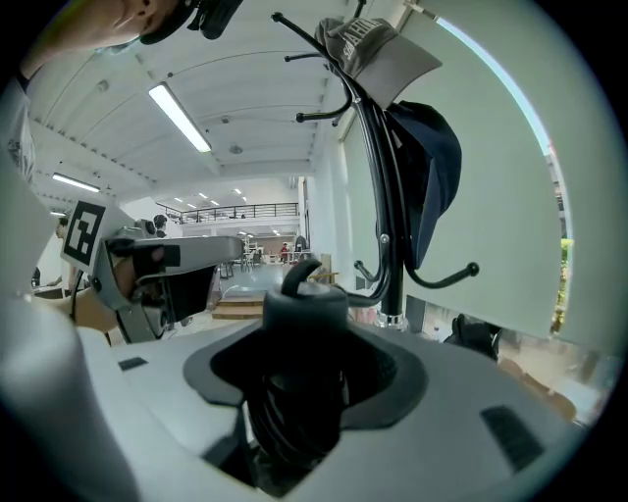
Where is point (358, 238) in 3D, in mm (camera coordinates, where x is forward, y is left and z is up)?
(1600, -560, 128)

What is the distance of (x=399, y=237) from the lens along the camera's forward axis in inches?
7.32

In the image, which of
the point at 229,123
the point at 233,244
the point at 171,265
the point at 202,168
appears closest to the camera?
the point at 171,265

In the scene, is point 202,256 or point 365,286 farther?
point 365,286

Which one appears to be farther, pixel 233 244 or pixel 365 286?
pixel 365 286

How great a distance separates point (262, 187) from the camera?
11.636ft

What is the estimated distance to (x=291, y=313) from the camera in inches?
3.07

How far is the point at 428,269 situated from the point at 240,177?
3214mm

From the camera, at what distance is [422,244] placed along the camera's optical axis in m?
0.147

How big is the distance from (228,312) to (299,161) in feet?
10.333

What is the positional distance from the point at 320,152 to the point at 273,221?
6.628ft

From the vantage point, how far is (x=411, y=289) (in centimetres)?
83.8

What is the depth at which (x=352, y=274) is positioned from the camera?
178.0 centimetres

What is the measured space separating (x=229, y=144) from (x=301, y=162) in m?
1.400

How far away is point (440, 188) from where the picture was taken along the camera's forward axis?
128 millimetres

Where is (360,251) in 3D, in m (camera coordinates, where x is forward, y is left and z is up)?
(1.575, -0.573, -0.014)

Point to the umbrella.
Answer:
(292, 280)

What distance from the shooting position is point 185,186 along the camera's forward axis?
8.254 feet
